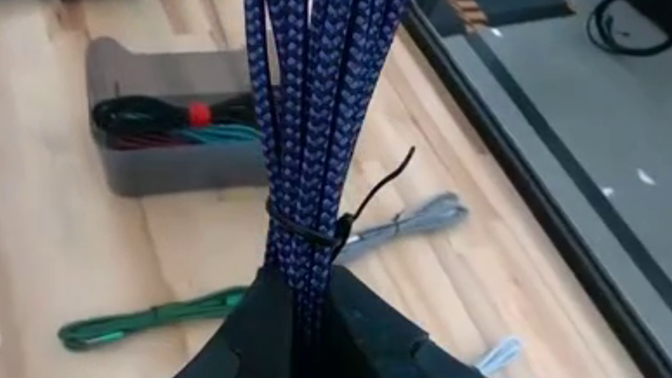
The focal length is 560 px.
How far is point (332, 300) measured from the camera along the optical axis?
0.297ft

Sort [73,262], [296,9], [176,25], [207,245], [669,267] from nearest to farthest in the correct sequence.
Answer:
[296,9]
[73,262]
[207,245]
[176,25]
[669,267]

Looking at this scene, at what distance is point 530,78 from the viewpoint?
6.993 ft

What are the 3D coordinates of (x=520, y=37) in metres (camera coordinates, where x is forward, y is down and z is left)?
(2.256, -0.570, -0.678)

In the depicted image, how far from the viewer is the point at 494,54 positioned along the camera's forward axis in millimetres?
2157

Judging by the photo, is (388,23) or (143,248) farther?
(143,248)

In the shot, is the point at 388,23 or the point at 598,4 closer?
the point at 388,23

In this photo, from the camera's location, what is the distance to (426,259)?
0.565 m

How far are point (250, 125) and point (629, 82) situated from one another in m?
2.105

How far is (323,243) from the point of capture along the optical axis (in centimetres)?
10.0

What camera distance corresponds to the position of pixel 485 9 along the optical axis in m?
2.305

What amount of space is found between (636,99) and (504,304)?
193.6cm

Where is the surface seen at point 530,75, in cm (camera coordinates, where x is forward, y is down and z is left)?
(214.4, -40.4, -67.9)

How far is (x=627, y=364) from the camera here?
1.851 feet

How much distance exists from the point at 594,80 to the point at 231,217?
6.641 feet

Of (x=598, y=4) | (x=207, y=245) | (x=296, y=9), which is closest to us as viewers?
(x=296, y=9)

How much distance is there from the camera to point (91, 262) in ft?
1.536

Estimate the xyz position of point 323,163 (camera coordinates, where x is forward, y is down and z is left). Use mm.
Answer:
(98, -4, 2)

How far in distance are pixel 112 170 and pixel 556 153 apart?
5.675ft

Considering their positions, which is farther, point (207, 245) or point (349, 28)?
point (207, 245)

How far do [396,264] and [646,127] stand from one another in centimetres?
190.4

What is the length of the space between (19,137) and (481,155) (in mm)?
491

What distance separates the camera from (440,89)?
27.80 inches
